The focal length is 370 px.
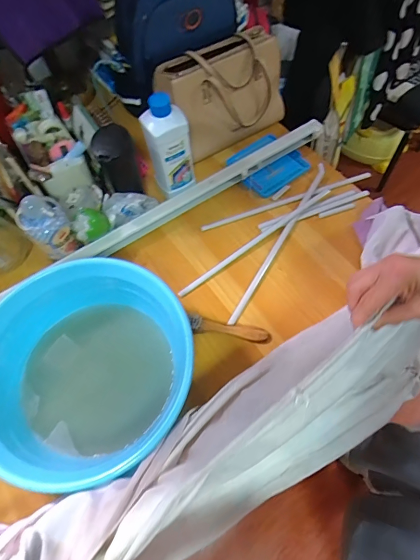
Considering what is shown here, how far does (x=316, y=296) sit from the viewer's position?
29.01 inches

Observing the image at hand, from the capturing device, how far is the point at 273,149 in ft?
2.83

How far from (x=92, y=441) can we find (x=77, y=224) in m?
0.41

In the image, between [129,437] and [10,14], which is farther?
[10,14]

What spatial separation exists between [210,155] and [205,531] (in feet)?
2.54

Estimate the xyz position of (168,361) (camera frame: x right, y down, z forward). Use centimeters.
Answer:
(-7.6, 14.9, 68.7)

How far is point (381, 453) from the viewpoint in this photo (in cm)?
78.7

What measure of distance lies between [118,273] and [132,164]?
248mm

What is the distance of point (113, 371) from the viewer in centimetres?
67.4

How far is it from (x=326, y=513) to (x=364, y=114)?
128.3 centimetres

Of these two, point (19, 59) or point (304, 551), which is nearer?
point (19, 59)

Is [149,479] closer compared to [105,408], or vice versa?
[149,479]

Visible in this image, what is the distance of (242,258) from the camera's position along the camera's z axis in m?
0.77

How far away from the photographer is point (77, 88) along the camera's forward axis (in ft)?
3.40

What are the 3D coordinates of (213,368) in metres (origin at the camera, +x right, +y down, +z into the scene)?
(0.006, 0.161, 0.679)

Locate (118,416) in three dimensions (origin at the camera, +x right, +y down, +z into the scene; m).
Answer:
(-0.160, 0.237, 0.652)

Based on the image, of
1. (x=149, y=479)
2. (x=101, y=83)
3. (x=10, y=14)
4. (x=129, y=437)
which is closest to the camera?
(x=149, y=479)

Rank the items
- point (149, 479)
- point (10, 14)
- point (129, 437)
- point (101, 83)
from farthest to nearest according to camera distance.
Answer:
point (101, 83)
point (10, 14)
point (129, 437)
point (149, 479)

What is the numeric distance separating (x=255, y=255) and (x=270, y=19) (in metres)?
0.72

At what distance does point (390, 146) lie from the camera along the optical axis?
5.665ft

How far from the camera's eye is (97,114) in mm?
889

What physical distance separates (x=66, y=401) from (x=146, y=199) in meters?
0.44

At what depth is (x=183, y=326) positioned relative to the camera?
599mm
